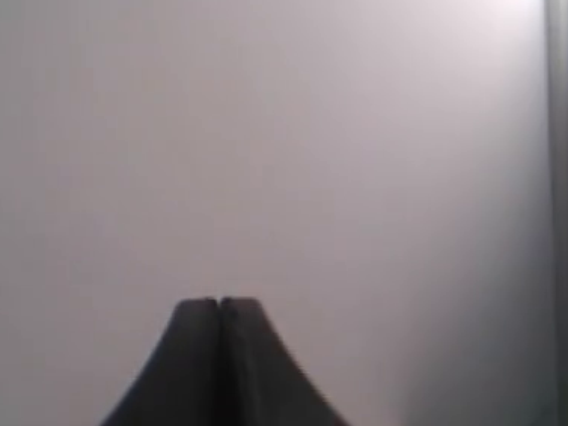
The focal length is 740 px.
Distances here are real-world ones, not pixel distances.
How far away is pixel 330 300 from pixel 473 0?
23.41 inches

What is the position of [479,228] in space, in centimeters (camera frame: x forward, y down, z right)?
(133.0, 2.4, 33.5)

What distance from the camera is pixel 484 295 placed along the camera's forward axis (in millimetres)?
1349

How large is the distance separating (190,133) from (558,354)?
1033 mm

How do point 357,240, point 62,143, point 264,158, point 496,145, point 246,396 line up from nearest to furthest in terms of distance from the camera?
point 246,396, point 62,143, point 264,158, point 357,240, point 496,145

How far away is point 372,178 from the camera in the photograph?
1.099 metres

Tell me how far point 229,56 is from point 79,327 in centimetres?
36.0

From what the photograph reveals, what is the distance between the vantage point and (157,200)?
2.669 ft

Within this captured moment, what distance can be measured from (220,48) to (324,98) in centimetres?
19.8

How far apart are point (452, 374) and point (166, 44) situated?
30.46 inches

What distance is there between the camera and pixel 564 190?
60.12 inches

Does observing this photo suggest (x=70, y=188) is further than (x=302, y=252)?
No

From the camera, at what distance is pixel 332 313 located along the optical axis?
3.433 ft

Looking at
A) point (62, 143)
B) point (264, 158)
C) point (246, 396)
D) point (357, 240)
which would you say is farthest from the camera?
point (357, 240)

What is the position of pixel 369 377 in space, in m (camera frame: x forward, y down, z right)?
(1.119, 0.236, 0.122)

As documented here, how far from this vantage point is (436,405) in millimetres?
1255

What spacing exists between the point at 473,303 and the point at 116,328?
73.5 cm

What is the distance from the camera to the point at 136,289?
801 millimetres

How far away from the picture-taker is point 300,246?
99.1 cm

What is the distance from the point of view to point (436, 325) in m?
1.241

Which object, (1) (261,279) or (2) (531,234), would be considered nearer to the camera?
(1) (261,279)

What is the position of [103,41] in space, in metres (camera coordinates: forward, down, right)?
(0.746, -0.178, -0.187)

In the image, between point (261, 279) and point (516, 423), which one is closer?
point (261, 279)
